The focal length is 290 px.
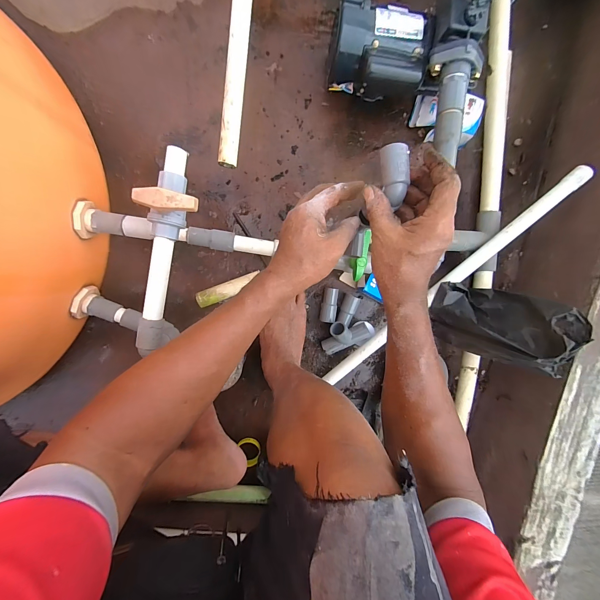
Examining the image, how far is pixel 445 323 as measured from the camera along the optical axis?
55.5 centimetres

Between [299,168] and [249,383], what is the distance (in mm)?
472

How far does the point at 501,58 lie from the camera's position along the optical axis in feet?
1.718

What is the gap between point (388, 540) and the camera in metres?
0.168

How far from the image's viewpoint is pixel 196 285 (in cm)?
60.5

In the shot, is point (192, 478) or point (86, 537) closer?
point (86, 537)

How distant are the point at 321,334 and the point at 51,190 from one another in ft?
1.717

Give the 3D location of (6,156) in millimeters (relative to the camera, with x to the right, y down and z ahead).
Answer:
(-384, -188, 379)

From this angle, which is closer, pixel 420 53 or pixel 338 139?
pixel 420 53

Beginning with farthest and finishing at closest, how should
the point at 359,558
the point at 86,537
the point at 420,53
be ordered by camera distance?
the point at 420,53 → the point at 86,537 → the point at 359,558

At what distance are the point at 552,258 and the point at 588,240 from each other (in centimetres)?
6.7

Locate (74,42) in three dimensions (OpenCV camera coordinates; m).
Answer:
(-0.416, -0.476, 0.536)

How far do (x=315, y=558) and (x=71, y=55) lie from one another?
2.717ft

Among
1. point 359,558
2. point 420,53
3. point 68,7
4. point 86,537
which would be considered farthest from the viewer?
point 68,7

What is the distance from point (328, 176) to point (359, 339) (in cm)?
34.5

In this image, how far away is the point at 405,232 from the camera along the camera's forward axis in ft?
0.990

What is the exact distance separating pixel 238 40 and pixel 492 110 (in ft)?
1.544

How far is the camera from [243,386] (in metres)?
0.643

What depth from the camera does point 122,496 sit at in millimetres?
244

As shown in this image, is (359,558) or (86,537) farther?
(86,537)

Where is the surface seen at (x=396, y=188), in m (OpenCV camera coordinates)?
(0.108, -0.125, 0.323)

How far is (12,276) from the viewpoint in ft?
1.295

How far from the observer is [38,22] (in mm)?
524
